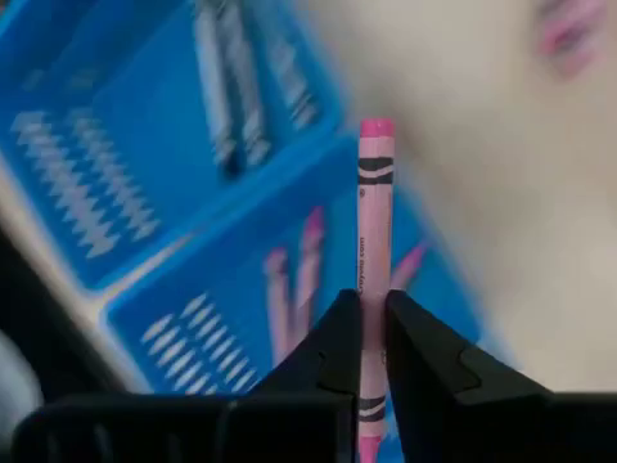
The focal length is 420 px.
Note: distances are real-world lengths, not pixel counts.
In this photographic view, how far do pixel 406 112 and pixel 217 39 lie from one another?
0.306ft

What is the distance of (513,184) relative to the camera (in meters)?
0.159

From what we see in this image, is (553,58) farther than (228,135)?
No

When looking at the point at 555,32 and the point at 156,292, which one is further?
the point at 156,292

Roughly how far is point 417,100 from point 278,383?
140mm

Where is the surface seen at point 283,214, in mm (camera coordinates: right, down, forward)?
(-11, -8, 188)

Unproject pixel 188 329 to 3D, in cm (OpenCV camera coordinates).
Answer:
(-6.1, 5.0, 21.7)

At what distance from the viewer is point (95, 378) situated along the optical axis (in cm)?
29.2

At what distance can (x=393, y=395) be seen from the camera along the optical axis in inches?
3.64

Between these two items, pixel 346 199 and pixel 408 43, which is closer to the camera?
pixel 408 43

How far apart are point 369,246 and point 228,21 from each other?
14.3 cm

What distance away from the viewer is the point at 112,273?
204 millimetres

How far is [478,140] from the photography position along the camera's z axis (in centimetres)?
16.1

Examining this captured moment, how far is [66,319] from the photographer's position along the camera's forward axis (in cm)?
29.4

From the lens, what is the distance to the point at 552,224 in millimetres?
156

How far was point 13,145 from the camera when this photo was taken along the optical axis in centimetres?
19.8

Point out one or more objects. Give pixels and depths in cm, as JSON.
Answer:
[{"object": "pink crayon", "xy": [374, 219], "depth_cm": 9.4}]

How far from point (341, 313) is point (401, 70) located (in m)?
0.119
